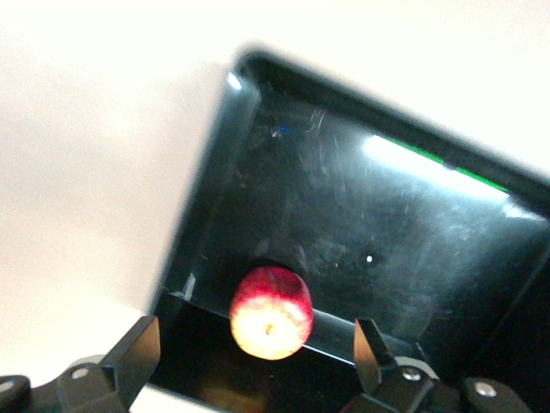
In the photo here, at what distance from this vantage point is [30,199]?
30.3 cm

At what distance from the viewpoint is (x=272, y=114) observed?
27.1 centimetres

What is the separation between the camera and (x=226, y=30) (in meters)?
0.259

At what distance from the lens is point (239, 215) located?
0.972ft

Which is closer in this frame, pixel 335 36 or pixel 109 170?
pixel 335 36

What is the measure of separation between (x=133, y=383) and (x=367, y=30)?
0.891 ft

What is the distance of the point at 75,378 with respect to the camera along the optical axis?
101mm

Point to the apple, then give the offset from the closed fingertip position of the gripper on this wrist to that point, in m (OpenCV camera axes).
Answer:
[270,311], offset (0.005, 0.013, 0.083)

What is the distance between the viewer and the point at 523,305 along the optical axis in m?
0.299

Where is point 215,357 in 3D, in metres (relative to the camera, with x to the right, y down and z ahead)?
(-0.054, 0.127, 0.285)

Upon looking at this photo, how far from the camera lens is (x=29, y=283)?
32.7 cm

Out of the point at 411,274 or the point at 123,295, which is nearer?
the point at 411,274

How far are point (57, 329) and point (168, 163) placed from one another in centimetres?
21.7

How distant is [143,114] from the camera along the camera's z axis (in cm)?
27.9

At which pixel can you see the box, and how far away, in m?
(284, 197), 0.290 m

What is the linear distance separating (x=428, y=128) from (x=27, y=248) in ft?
1.180

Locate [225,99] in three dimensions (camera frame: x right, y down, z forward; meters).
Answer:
(-0.029, -0.062, 0.187)

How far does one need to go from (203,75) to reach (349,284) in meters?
0.223

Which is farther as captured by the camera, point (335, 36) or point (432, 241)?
point (432, 241)
